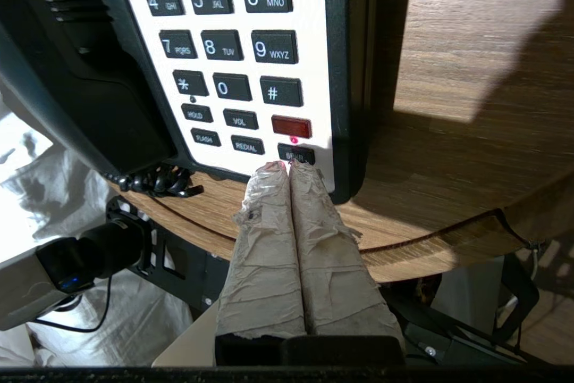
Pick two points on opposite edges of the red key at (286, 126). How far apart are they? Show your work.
Real span ~ 1.5 cm
Endpoints: (272, 124), (311, 130)
Apparent span = sqrt((311 - 272)**2 + (130 - 124)**2) = 39 px
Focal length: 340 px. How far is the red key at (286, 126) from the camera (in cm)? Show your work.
Distance = focal length * real span / apparent span = 340 * 1.5 / 39 = 13.1 cm
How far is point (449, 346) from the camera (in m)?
0.389
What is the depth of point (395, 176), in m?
0.147
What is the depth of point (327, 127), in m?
0.119
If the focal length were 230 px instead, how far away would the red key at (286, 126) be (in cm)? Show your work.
Distance = focal length * real span / apparent span = 230 * 1.5 / 39 = 8.8 cm
